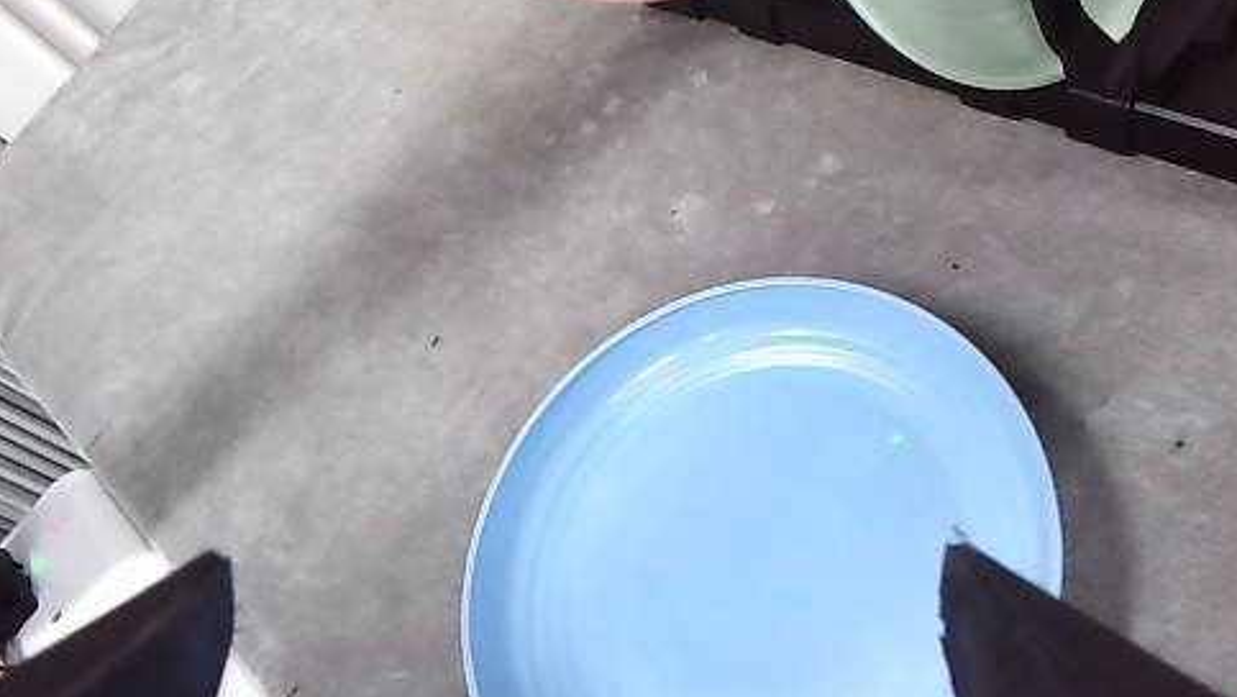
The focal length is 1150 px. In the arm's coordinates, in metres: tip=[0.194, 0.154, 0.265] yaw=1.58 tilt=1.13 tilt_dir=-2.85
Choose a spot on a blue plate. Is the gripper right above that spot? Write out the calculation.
Blue plate: pixel (710, 690)
Going straight down, the gripper lands: below the picture
Error right in the picture ~ -0.086 m
Error up in the picture ~ 0.080 m
Picture right, in the arm's axes = (cos(yaw), sin(yaw)) = (cos(1.58), sin(1.58)) = (-0.009, 1.000)
Picture up, in the arm's axes = (-sin(yaw), cos(yaw)) = (-1.000, -0.009)
Move = error right * picture right + error up * picture up = -0.086 * (-0.009, 1.000) + 0.080 * (-1.000, -0.009) = (-0.079, -0.087) m
Goal = tip + move = (0.194, 0.154) + (-0.079, -0.087) = (0.115, 0.067) m
Length of the move = sqrt((-0.079)**2 + (-0.087)**2) = 0.118 m
Lined up (within 0.02 m)? 0.118 >= 0.02, so no
